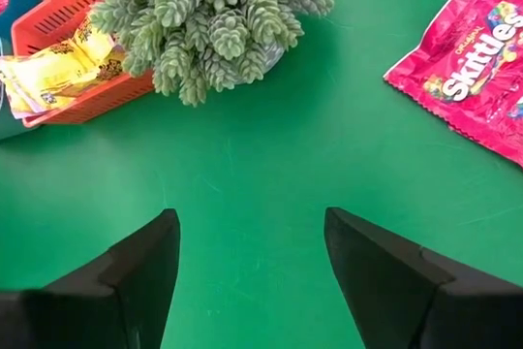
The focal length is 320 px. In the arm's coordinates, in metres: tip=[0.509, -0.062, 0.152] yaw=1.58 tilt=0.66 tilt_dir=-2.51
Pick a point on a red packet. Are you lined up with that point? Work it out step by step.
Red packet: pixel (473, 79)
Spot straight below the gripper: (312, 223)
Error right in the image ≈ 0.106 m
Error up in the image ≈ 0.090 m
Image right, in the arm's axes = (cos(yaw), sin(yaw)) = (cos(1.58), sin(1.58)) = (-0.009, 1.000)
Image up, in the arm's axes = (-sin(yaw), cos(yaw)) = (-1.000, -0.009)
Move = error right × image right + error up × image up = 0.106 × (-0.009, 1.000) + 0.090 × (-1.000, -0.009) = (-0.091, 0.105) m
Target = tip + move = (0.509, -0.062) + (-0.091, 0.105) = (0.418, 0.043) m
Length of the move = √((-0.091)² + 0.105²) = 0.139 m
Lined up (within 0.02 m)? 0.139 ≥ 0.02, so no
